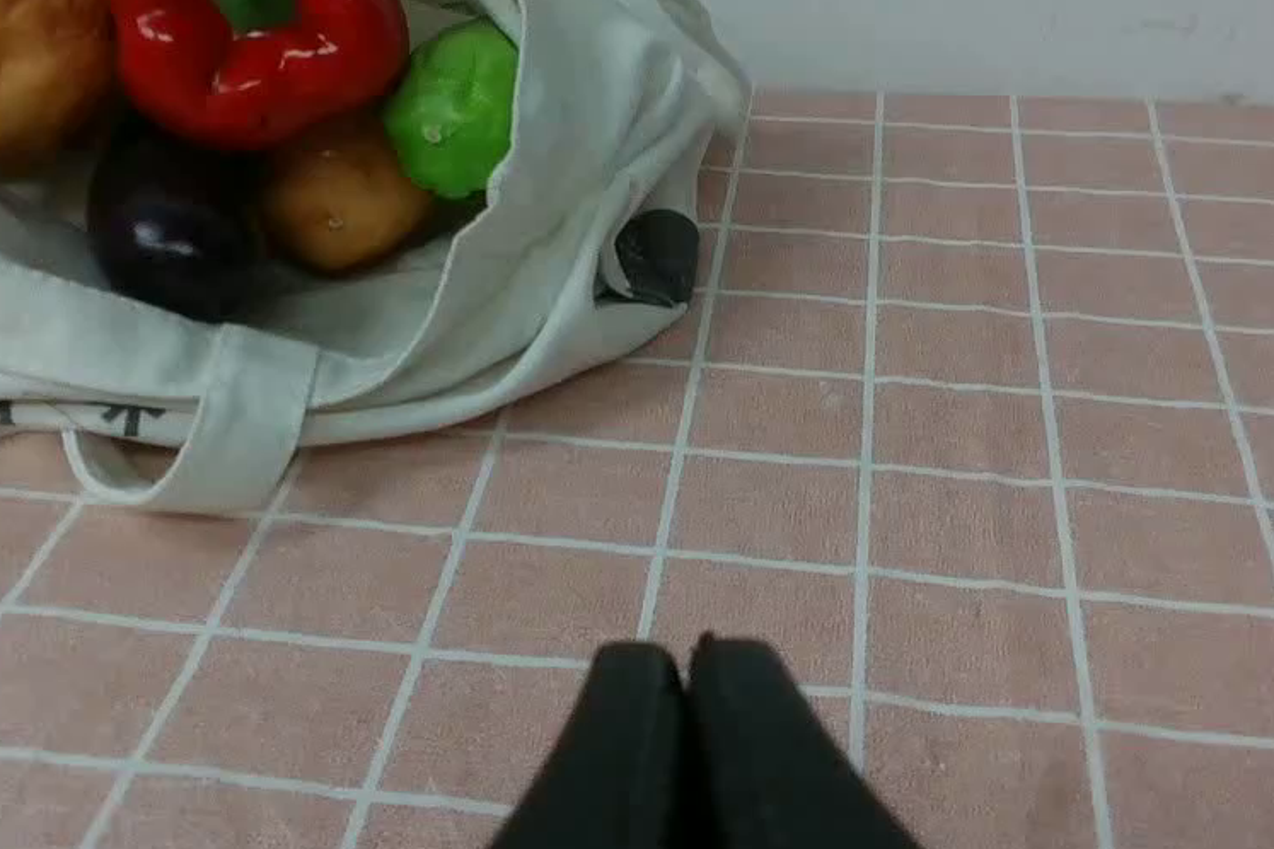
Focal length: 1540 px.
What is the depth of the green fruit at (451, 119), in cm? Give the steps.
Actual span: about 5.0 cm
Opposite edges: (416, 185), (499, 30)
Apparent span = sqrt((499 - 416)^2 + (185 - 30)^2) = 176 px
Depth = focal length * actual span / apparent span = 1540 * 5.0 / 176 = 43.8 cm
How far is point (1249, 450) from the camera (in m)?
0.413
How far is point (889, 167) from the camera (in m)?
0.537
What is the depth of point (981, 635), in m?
0.356
